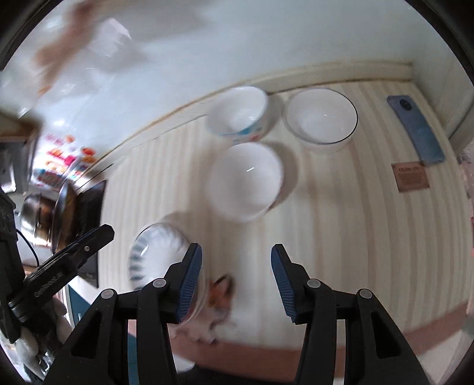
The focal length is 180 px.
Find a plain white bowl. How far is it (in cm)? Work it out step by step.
Pixel: (245, 181)
Edge pixels: (234, 221), (255, 142)
Size in pixels = sqrt((255 - 234)**2 + (221 - 142)**2) = 82 px
Actual size ~ 13.1 cm
Depth = focal length * actual size / size in pixels = 180 * 13.1 / 82 = 28.8 cm
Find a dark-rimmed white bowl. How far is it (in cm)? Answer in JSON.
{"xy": [320, 118], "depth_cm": 28.2}
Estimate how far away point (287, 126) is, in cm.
25.4
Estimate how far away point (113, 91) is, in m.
0.28
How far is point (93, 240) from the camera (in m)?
0.10
